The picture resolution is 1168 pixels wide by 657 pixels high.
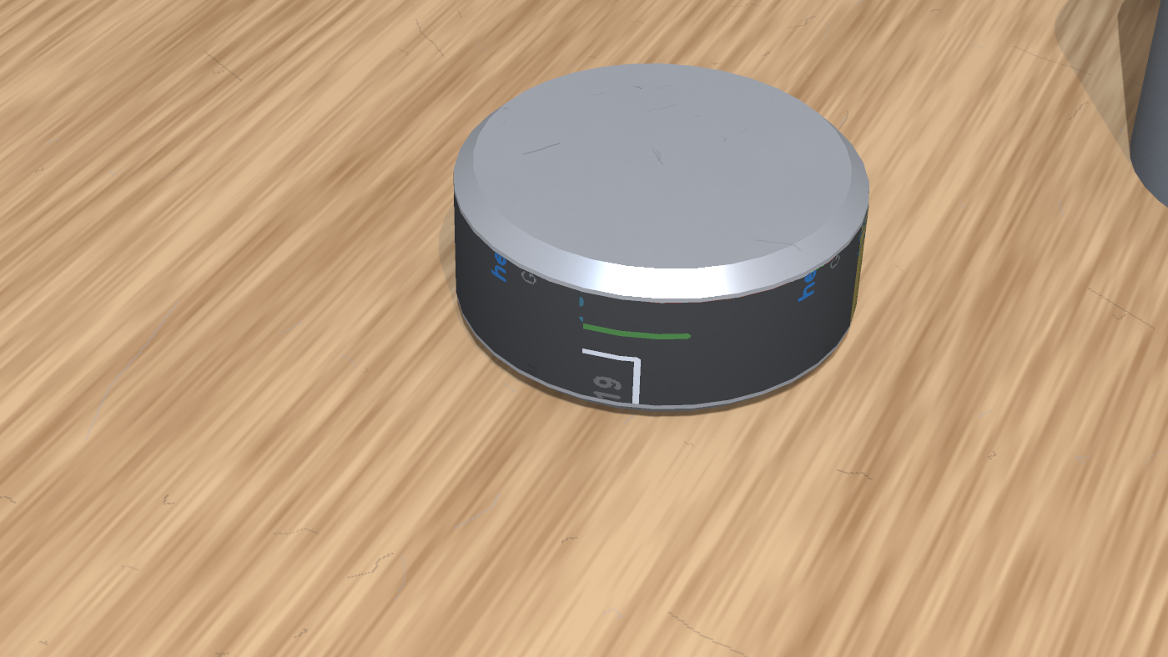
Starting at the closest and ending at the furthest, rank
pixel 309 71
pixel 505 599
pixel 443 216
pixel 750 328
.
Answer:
pixel 505 599
pixel 750 328
pixel 443 216
pixel 309 71

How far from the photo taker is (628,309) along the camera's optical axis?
386 mm

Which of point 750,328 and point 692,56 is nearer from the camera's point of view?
point 750,328

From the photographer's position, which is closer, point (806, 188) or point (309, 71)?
point (806, 188)

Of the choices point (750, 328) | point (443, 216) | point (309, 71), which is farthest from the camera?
point (309, 71)

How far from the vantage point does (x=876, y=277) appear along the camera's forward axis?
44.3 centimetres

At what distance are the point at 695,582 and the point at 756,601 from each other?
12mm

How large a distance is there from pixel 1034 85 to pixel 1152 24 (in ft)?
0.161

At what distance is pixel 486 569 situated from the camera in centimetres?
36.9

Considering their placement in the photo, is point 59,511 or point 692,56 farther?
point 692,56

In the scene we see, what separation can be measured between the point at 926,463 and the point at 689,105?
0.306ft

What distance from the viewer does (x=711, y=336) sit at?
0.390 metres

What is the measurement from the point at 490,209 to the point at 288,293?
59 mm

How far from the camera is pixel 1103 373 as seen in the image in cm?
41.8

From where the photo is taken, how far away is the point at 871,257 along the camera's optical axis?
44.9 cm

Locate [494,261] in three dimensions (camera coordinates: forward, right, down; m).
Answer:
(0.398, -0.018, -0.013)

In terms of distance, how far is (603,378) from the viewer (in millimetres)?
397

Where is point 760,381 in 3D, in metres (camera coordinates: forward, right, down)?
(0.401, 0.035, 0.010)

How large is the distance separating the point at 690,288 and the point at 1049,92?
0.165 meters

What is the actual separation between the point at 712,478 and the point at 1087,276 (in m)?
0.109

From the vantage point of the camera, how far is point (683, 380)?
39.6cm

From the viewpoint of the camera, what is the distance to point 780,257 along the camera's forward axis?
0.389m

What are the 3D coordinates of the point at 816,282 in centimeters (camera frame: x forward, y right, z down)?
(39.6, 4.5, -0.9)
